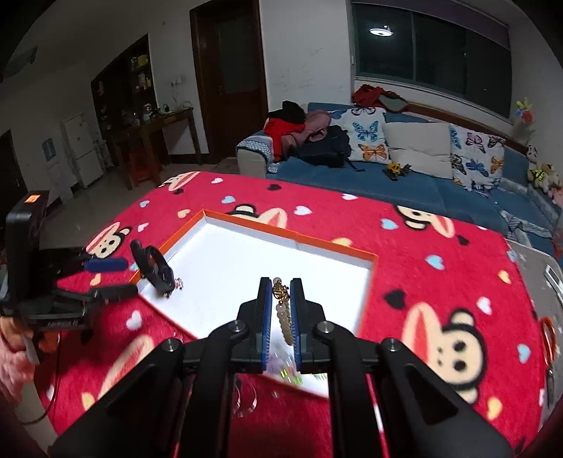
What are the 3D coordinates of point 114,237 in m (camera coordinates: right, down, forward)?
(-0.385, 0.017, 0.386)

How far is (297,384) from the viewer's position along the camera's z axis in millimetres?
171

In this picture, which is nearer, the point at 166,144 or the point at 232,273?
the point at 232,273

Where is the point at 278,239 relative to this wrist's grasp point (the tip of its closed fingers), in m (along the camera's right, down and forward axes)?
(-0.006, -0.023, 0.198)

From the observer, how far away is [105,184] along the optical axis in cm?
273.4

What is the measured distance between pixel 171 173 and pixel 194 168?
34.9cm

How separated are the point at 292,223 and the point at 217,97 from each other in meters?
2.49

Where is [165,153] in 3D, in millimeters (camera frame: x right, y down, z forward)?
(-1718, -1120, 2689)

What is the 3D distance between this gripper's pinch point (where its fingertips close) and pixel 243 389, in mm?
142

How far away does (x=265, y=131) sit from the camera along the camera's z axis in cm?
138.6

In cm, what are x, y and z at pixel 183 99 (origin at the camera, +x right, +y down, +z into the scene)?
(-122.0, -160.1, 209.7)

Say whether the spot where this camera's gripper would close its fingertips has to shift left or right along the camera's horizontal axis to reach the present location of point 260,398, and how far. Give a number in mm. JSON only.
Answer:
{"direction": "left", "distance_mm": 23}

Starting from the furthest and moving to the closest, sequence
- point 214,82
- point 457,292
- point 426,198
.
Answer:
point 214,82, point 426,198, point 457,292

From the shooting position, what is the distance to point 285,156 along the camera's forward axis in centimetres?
140.2

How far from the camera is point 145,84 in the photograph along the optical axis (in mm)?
2185

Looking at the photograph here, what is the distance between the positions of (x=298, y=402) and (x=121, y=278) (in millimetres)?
334

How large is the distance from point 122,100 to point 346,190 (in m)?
4.44

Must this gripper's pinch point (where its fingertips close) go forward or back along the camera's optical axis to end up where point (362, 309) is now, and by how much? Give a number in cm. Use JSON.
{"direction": "forward", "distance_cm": 10.3}

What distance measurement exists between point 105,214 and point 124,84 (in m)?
2.61

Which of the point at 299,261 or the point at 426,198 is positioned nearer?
the point at 299,261

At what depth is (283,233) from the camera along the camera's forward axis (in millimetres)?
321

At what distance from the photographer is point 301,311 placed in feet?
0.28

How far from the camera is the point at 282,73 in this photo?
1606mm

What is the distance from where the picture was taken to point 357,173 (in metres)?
1.27

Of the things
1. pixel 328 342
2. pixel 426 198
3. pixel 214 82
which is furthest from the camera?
pixel 214 82

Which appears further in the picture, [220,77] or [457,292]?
[220,77]

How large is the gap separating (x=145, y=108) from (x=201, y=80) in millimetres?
886
